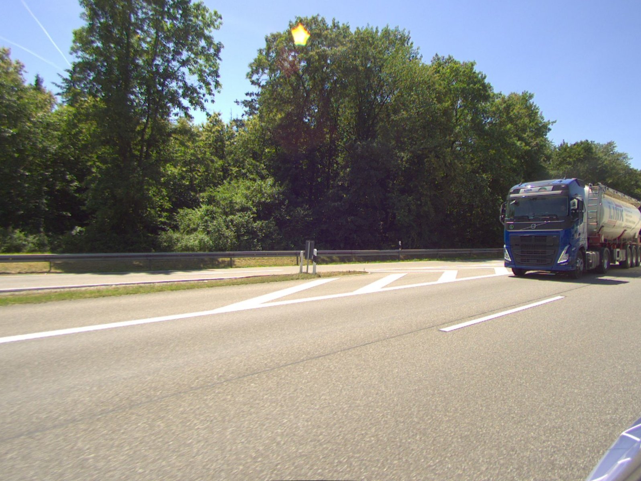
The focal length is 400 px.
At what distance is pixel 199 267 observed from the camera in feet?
65.9

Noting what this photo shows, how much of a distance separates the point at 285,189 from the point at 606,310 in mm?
27374

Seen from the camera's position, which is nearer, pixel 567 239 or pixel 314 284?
pixel 314 284

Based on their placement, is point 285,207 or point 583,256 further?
point 285,207

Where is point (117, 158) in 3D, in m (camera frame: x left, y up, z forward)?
(14.84, 5.72, 28.78)

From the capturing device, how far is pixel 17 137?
29.3 meters

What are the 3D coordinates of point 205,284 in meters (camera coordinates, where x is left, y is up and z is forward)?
(3.49, -1.27, 12.02)

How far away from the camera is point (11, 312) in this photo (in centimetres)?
759

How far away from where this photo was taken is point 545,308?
8271mm

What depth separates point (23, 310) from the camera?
7916mm

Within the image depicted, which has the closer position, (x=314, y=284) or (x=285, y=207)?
(x=314, y=284)

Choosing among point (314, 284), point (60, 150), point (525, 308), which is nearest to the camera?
point (525, 308)

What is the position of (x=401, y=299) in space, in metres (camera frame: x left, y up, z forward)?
(-1.94, -1.34, 9.51)

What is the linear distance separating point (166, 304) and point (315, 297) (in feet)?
11.8

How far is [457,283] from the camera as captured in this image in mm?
12695

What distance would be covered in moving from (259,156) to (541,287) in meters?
40.9

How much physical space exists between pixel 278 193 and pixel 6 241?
1852 cm

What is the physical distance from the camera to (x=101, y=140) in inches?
1125

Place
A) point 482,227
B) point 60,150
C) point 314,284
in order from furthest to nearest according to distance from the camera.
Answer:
point 482,227 → point 60,150 → point 314,284

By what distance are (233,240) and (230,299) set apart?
2011 cm

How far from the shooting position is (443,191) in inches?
1541

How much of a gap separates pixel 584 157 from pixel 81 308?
70793 mm

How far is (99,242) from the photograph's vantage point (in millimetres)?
26397
